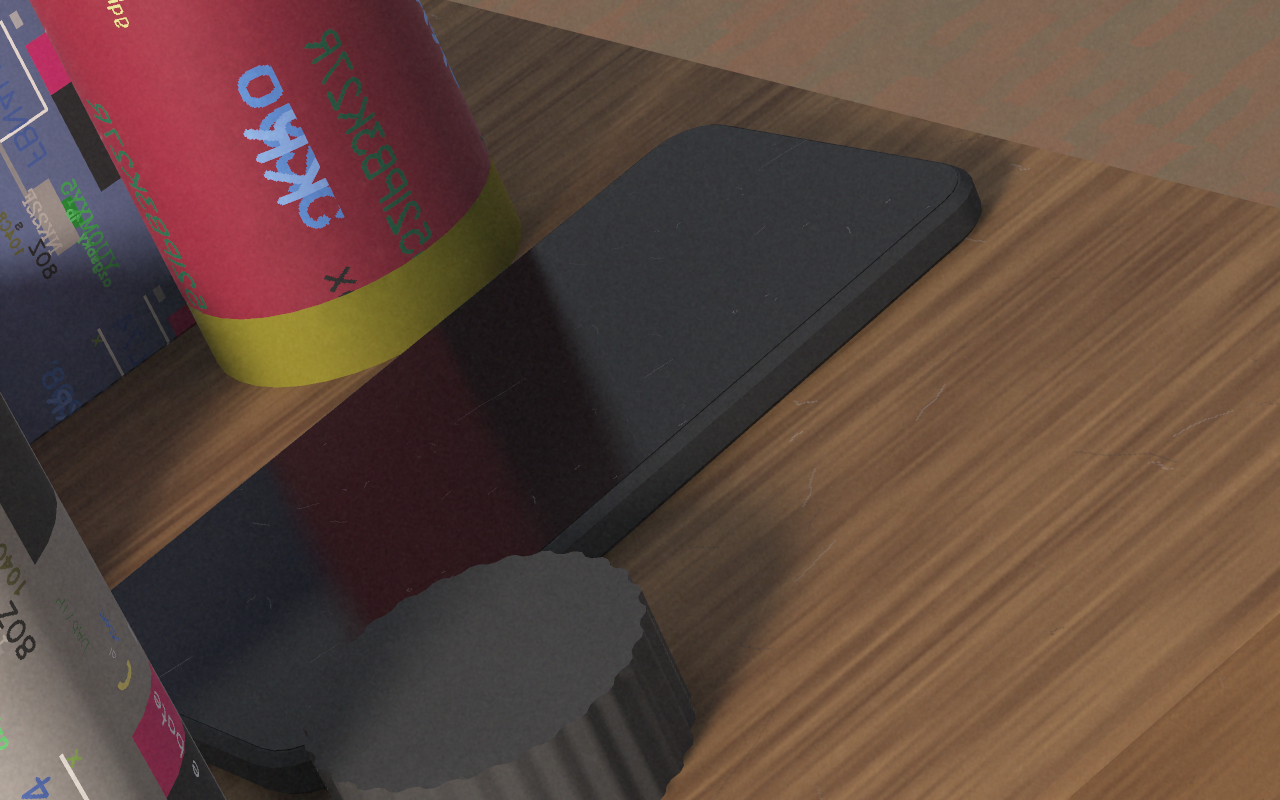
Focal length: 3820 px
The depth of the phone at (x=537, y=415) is 615 millimeters.
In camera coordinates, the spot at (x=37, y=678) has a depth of 480 millimeters.
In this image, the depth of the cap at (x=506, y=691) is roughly 531 millimeters.
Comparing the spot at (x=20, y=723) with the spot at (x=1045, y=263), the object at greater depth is the spot at (x=1045, y=263).
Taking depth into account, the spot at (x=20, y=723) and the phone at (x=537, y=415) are 154 millimeters apart.
